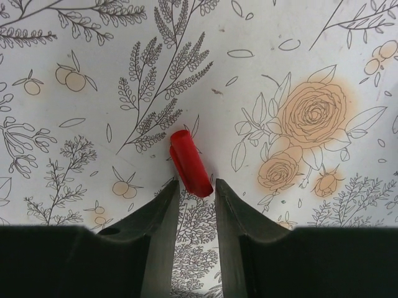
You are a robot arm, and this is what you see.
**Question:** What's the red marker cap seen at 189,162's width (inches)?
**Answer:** 0.6 inches

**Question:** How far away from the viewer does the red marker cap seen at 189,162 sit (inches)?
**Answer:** 5.4 inches

